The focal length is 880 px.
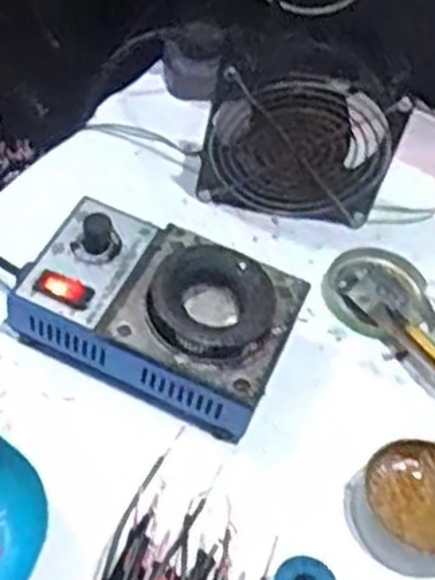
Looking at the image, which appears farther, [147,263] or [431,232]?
[431,232]

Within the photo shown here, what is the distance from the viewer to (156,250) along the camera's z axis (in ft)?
1.671

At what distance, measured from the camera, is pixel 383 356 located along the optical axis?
0.548 metres

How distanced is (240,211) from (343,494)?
19.9 cm

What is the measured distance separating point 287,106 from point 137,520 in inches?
10.44

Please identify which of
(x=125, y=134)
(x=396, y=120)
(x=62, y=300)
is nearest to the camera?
(x=62, y=300)

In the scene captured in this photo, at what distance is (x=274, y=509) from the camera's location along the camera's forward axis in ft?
1.568

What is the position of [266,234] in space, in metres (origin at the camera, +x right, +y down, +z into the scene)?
(0.032, -0.037, 0.588)

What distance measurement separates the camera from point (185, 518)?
0.420 meters

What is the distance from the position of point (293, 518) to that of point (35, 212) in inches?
10.61

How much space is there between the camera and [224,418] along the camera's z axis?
0.483 m

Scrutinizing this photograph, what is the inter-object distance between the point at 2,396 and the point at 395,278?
26.5 cm

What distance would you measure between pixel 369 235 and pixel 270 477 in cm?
19.8

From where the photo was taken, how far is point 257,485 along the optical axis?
0.485 m

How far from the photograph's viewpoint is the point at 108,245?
508 millimetres

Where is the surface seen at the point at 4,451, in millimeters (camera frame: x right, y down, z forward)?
(-107, 81, 442)

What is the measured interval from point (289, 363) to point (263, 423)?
0.045 meters

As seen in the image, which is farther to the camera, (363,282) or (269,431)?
(363,282)

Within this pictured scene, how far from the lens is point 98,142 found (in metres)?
0.609

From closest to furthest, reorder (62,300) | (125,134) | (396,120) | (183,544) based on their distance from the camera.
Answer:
(183,544) → (62,300) → (396,120) → (125,134)

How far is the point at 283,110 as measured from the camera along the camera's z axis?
542 millimetres

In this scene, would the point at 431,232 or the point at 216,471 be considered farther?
the point at 431,232

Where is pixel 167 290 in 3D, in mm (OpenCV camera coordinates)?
(-27, 0, 470)
